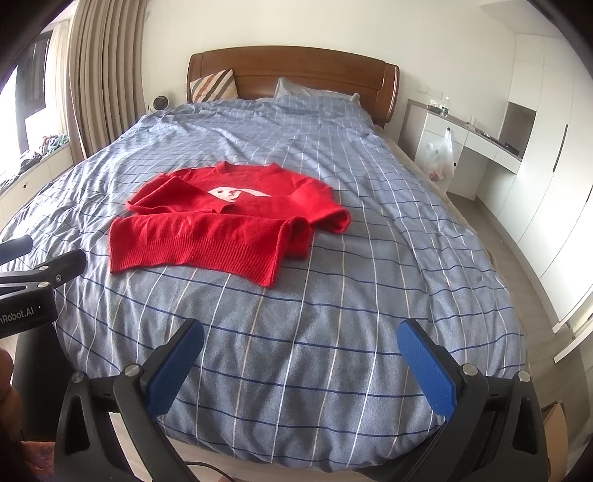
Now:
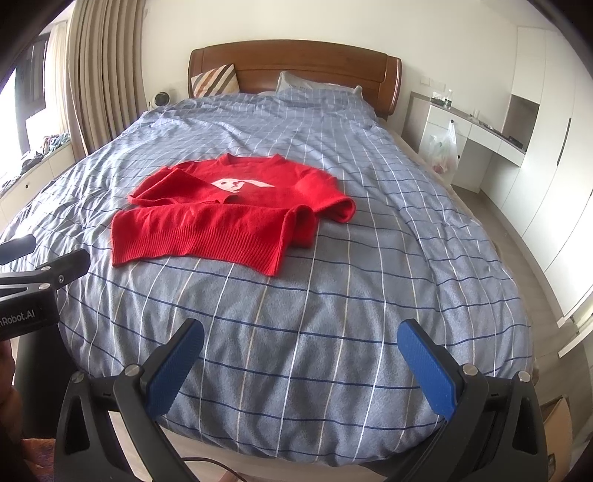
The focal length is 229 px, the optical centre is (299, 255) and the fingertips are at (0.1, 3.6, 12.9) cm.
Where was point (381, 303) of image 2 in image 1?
[375, 314]
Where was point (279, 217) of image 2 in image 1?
[275, 227]
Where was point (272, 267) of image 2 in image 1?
[268, 277]
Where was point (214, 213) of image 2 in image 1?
[211, 222]
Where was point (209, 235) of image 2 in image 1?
[206, 244]
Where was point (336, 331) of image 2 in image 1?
[330, 341]
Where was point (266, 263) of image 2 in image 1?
[262, 274]
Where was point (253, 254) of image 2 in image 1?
[249, 264]
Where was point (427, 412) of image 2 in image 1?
[419, 419]
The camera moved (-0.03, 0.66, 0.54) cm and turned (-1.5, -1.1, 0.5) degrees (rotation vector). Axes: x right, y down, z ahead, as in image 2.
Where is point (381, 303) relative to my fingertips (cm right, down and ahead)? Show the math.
In image 1: (375, 314)
Lens distortion: small
Without the rotation = (375, 314) rotated by (1.5, 1.1, -0.5) degrees = (380, 307)
Shift in y = 307 − 303 = 4 px, too small to triangulate
Depth by eye ≈ 25.8 cm
Right of the camera ≈ 9.9 cm
Down from the camera ≈ 5.8 cm
From the fingertips = (right, down, depth) − fingertips = (9.9, 5.8, 25.8) − (0.1, 3.6, 12.9) = (9.8, 2.2, 12.9) cm
Between the fingers? no
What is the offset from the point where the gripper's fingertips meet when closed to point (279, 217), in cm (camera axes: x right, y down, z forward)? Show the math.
In image 1: (275, 227)
Lens distortion: small
Without the rotation = (275, 227) rotated by (1.5, 1.1, -0.5) degrees = (279, 221)
Shift in y = 221 − 217 = 4 px, too small to triangulate
Depth by eye ≈ 30.8 cm
Right of the camera = (x − centre x) × depth / focal length = (279 − 299) × 30.8 / 229 = -2.7 cm
Down from the camera = (y − centre y) × depth / focal length = (217 − 255) × 30.8 / 229 = -5.1 cm
From the fingertips = (right, down, depth) − fingertips = (-2.7, -5.1, 30.8) − (0.1, 3.6, 12.9) = (-2.8, -8.7, 17.9) cm
Between the fingers? no
